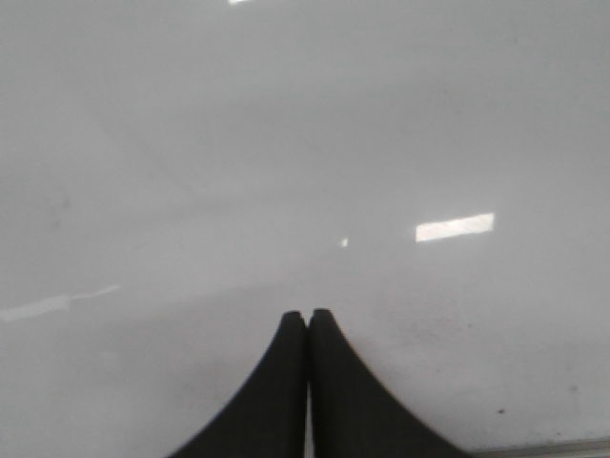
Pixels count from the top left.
Depth to the spot at pixel (375, 238), please. (Unit: cm) A rough figure will do. Digits only. -> 16
Depth to the spot at pixel (396, 29), please. (Unit: cm) A rough figure will do. Digits only. -> 15
Depth to the spot at pixel (464, 186), please. (Unit: cm) A rough figure will do. Digits only. -> 15
Depth to the spot at pixel (31, 277), please. (Unit: cm) A rough figure will do. Digits only. -> 18
Depth to the spot at pixel (75, 168), please. (Unit: cm) A rough figure will do. Digits only. -> 17
Depth to the spot at pixel (53, 431), please. (Unit: cm) A rough figure will do. Digits only. -> 18
